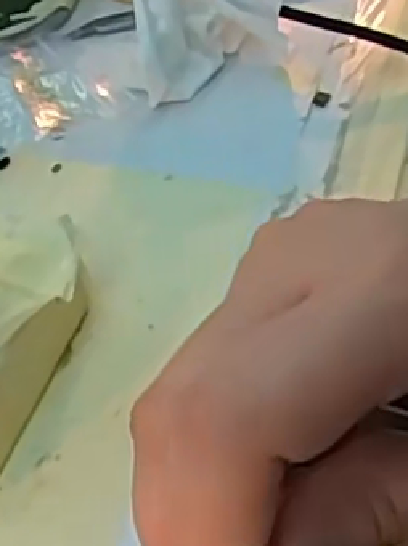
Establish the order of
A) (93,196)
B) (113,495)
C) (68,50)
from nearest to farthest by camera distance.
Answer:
1. (113,495)
2. (93,196)
3. (68,50)

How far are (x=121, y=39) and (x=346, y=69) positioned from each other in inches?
4.13

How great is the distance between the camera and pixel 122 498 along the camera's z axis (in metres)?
0.263

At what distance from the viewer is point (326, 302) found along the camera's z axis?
0.158m

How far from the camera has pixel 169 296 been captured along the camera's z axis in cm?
30.8

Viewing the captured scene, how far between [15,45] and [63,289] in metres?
0.178

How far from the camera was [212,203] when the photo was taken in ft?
1.092

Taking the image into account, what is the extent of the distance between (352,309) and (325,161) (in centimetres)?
19.1

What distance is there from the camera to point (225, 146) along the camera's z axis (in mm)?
350

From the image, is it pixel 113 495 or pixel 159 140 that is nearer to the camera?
pixel 113 495

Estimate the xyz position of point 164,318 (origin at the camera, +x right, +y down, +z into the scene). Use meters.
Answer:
(-0.013, 0.014, 0.302)

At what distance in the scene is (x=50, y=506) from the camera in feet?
0.863

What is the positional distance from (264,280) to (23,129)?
0.204 meters

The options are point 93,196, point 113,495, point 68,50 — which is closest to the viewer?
point 113,495

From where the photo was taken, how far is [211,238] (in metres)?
0.323

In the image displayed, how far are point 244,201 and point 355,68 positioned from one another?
8.5 cm

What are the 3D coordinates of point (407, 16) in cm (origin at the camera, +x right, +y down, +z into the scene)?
(8.8, -11.0, 37.9)

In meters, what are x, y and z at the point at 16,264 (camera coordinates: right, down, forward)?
(-0.056, -0.003, 0.277)

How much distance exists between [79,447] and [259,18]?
19.4cm

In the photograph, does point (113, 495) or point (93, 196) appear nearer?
point (113, 495)

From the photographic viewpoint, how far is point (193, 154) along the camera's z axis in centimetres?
34.8

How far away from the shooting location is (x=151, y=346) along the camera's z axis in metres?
0.296
